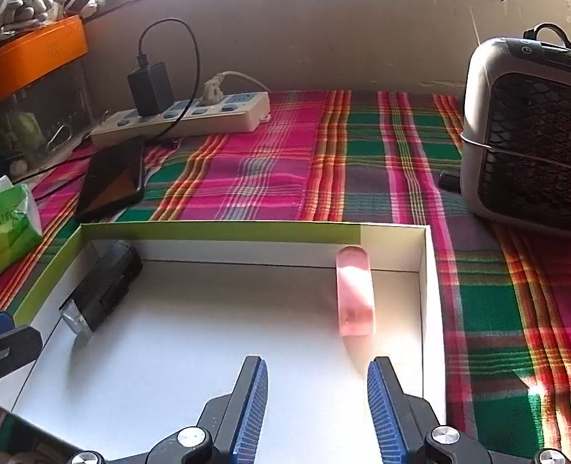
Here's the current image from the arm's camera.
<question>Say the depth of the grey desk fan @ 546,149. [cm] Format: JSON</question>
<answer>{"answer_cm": 17.9}</answer>
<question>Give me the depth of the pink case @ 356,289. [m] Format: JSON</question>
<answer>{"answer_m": 0.175}</answer>
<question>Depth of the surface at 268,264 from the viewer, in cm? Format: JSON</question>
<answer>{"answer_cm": 22.6}</answer>
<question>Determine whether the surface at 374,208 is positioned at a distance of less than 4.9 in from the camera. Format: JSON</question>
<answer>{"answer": false}</answer>
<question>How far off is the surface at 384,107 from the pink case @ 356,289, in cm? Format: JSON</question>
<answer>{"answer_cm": 32.8}</answer>
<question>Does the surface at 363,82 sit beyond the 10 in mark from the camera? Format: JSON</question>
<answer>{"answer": true}</answer>
